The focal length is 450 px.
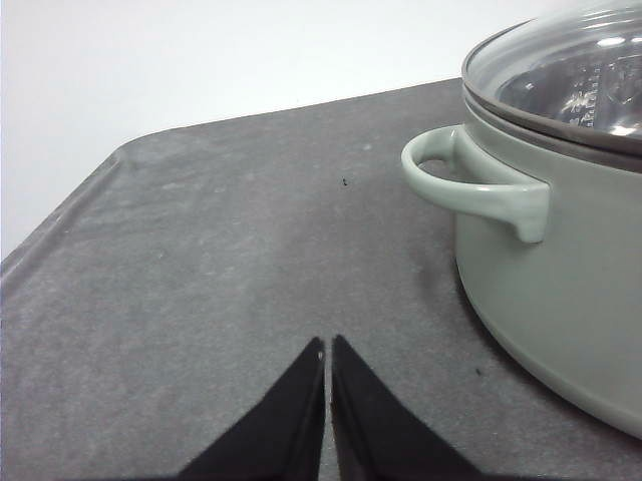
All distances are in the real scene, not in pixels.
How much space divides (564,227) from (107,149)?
76.9cm

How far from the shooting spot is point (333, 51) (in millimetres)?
689

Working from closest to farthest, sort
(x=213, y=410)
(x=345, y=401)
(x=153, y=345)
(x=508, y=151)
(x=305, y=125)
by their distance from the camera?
(x=345, y=401)
(x=508, y=151)
(x=213, y=410)
(x=153, y=345)
(x=305, y=125)

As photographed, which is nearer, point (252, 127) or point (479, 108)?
point (479, 108)

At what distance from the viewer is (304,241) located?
40.2cm

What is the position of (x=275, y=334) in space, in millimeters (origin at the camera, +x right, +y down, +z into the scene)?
(-40, 64, 310)

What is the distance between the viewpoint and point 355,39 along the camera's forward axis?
0.681 m

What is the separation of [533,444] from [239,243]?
0.287m

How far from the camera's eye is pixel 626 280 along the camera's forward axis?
15.4cm

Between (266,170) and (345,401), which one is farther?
(266,170)

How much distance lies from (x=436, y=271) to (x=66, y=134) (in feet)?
2.249

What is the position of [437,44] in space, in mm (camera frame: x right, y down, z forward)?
(156, -294, 689)

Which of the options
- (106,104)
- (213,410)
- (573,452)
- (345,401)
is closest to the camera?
(345,401)

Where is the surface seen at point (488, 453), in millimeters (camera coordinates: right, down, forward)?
(73, 101, 216)

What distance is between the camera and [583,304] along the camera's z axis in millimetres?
172

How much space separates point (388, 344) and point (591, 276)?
0.468 feet

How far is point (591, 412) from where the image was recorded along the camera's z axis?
0.657ft

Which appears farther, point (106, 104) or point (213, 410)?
point (106, 104)

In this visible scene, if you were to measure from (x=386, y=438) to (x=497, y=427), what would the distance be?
0.175 meters

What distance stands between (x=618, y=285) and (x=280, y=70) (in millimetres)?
637

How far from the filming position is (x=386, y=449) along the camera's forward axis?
75 millimetres

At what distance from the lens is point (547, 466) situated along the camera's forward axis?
0.206m

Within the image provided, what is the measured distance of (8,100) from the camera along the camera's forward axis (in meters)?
0.715
